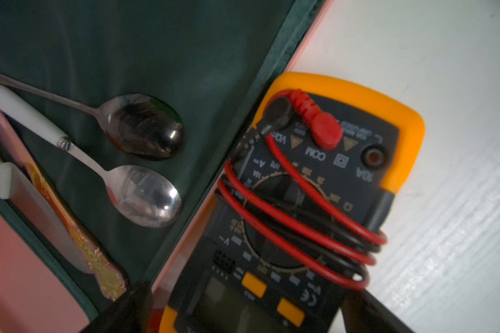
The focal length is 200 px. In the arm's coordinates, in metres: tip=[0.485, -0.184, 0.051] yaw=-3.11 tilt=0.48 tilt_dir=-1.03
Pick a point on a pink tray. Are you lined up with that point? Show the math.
Pink tray: pixel (9, 293)
Spot straight below the gripper: (246, 287)
Gap right in the picture: about -0.234 m
Gap up in the picture: about -0.057 m
Picture right, in the arm's axes = (cos(yaw), sin(yaw)) = (cos(-3.11), sin(-3.11)) = (-1.000, -0.032)
Picture up, in the arm's axes = (-sin(yaw), cos(yaw)) = (0.032, -1.000)
Move = gap right * picture right + gap up * picture up = -0.234 * (-1.000, -0.032) + (-0.057) * (0.032, -1.000) = (0.232, 0.064) m
Target = tip + move = (0.485, -0.184) + (0.232, 0.064) = (0.717, -0.120) m
Distance to move = sqrt(0.232^2 + 0.064^2) = 0.241 m
Lined up (within 0.02 m)? 0.241 >= 0.02, so no
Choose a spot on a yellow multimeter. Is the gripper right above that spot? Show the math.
Yellow multimeter: pixel (318, 198)
Spot straight below the gripper: (246, 287)
Gap right in the picture: about 0.030 m
Gap up in the picture: about 0.043 m
Picture right, in the arm's axes = (cos(yaw), sin(yaw)) = (cos(-3.11), sin(-3.11)) = (-1.000, -0.032)
Picture up, in the arm's axes = (-sin(yaw), cos(yaw)) = (0.032, -1.000)
Move = gap right * picture right + gap up * picture up = 0.030 * (-1.000, -0.032) + 0.043 * (0.032, -1.000) = (-0.029, -0.044) m
Target = tip + move = (0.485, -0.184) + (-0.029, -0.044) = (0.456, -0.228) m
Distance to move = sqrt((-0.029)^2 + (-0.044)^2) = 0.053 m
Lined up (within 0.02 m)? 0.053 >= 0.02, so no
